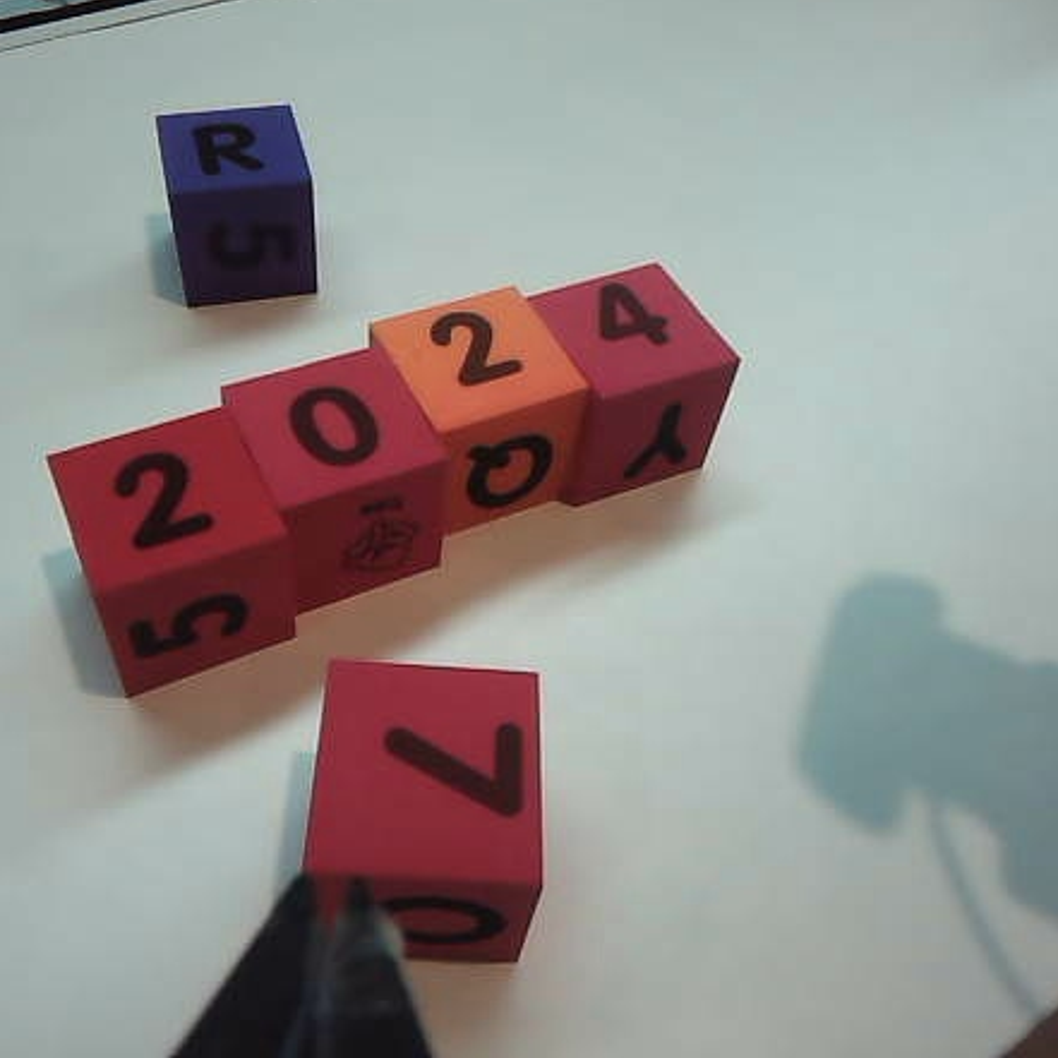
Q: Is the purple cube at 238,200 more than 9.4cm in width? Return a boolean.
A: false
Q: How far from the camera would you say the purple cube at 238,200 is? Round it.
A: 38cm
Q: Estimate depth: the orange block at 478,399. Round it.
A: 31cm
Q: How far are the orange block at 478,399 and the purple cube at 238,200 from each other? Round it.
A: 13cm
